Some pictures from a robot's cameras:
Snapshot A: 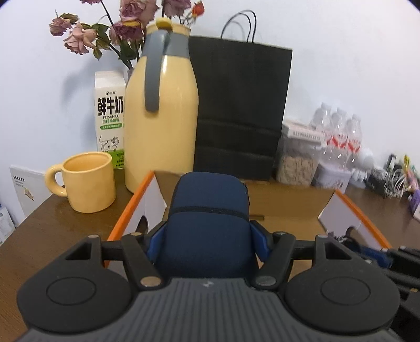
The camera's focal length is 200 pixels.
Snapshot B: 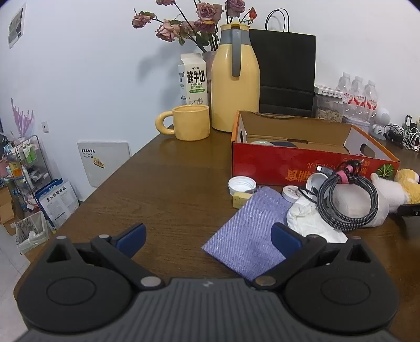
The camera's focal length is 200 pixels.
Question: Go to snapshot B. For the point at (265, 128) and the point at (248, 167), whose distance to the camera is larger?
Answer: Between the point at (248, 167) and the point at (265, 128), the one that lies farther from the camera is the point at (265, 128).

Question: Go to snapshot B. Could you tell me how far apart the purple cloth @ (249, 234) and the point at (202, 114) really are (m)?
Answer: The actual distance between the purple cloth @ (249, 234) and the point at (202, 114) is close to 0.342m.

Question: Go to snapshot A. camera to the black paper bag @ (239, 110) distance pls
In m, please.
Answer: Looking through the camera, the black paper bag @ (239, 110) is about 0.423m away.

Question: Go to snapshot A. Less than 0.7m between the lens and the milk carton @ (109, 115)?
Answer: yes

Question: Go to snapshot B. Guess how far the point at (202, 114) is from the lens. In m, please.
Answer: The distance between the lens and the point at (202, 114) is 0.466m.

